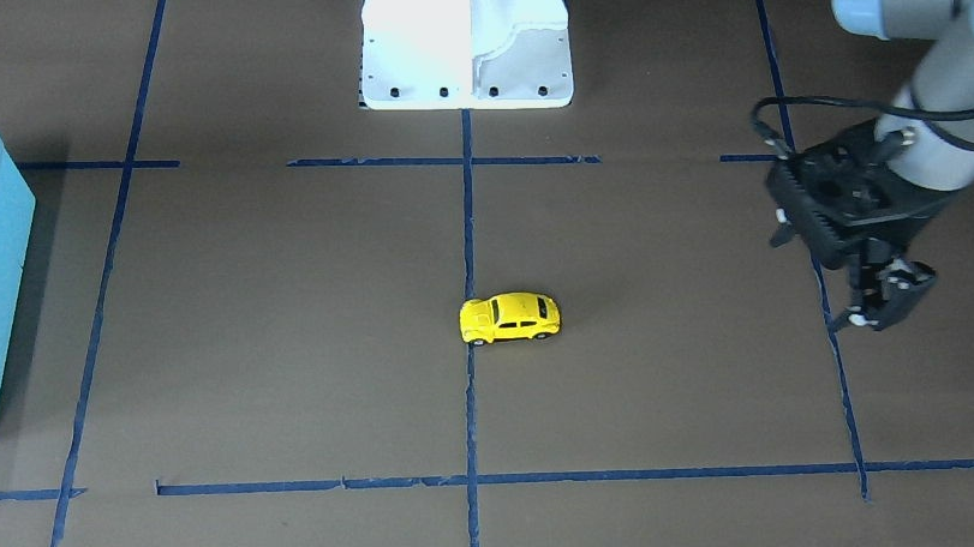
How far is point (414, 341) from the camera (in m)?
0.891
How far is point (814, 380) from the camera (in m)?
0.891
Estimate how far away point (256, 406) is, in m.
0.853
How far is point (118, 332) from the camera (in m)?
0.883
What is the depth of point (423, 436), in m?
0.851
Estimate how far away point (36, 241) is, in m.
0.917
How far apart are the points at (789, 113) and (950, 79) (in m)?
0.599
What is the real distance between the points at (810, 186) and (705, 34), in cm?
64.5
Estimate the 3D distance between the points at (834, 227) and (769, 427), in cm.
37.4
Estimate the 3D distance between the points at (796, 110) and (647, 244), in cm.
29.1
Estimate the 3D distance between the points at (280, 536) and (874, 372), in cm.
64.5
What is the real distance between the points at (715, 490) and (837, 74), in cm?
59.9
